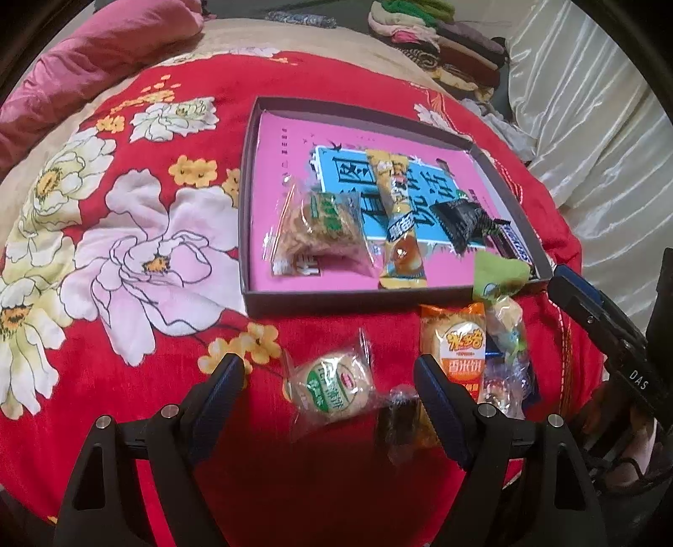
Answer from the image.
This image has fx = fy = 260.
### depth from camera for point <298, 484>
(Unit: metres) Leave out the unit.
0.108

### depth from camera for point <381, 286>
(Unit: metres) Leave out the unit.
0.166

### depth from camera for point <491, 238>
(Unit: metres) Leave out the unit.
0.240

### depth from camera for point <275, 149>
(Unit: metres) Leave out the unit.
0.211

### depth from camera for point <373, 412>
(Unit: metres) Leave out the unit.
0.135

### depth from camera for point <221, 258>
(Unit: metres) Leave out the unit.
0.161

### Is the camera more than 0.09 metres away from point <229, 203>?
yes

### Say how far point <275, 149> is from point <373, 412>. (Unit: metres) Leave out the unit.
0.226

